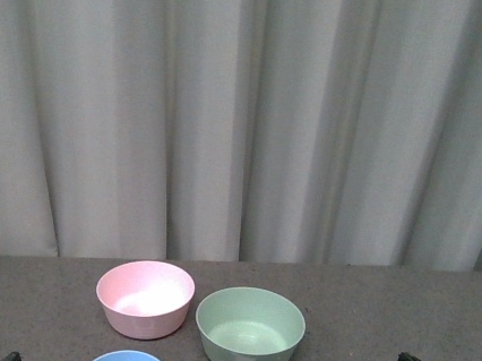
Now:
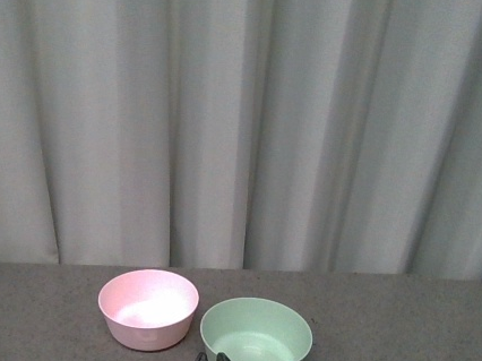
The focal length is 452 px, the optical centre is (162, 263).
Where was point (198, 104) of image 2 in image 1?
[194, 99]
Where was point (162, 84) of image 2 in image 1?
[158, 78]
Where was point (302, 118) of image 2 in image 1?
[296, 112]
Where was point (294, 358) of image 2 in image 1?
[287, 345]
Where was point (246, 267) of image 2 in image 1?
[241, 259]
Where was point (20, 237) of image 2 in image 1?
[20, 230]
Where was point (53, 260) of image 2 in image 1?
[52, 253]
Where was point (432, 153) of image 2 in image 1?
[423, 146]
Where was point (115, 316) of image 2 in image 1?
[114, 305]
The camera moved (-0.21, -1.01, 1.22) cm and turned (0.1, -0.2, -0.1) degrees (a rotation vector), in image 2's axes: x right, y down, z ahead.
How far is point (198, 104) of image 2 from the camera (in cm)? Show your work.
In image 1: (194, 99)
Lens distortion: small
Without the rotation = (194, 99) rotated by (-0.1, 0.2, 0.1) degrees = (196, 100)
Shift in y = 100 - 104 = -4 px, too small to triangulate
Depth ≈ 58.2 cm
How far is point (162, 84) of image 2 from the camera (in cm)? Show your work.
In image 1: (158, 78)
Lens distortion: small
Without the rotation = (158, 78) rotated by (-0.1, 0.2, 0.1) degrees = (160, 79)
Shift in y = 79 - 84 = -5 px, too small to triangulate
Depth ≈ 56.3 cm
